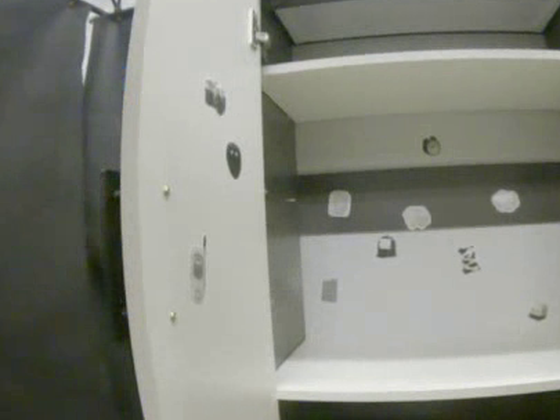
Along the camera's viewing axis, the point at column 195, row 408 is 0.288 m out.
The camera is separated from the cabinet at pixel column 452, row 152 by 0.672 m.
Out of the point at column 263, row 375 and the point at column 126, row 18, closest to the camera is the point at column 263, row 375.
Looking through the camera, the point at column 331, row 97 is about 0.623 m away.
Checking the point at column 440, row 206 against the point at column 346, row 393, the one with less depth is the point at column 346, row 393.
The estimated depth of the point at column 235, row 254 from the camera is 0.396 m.
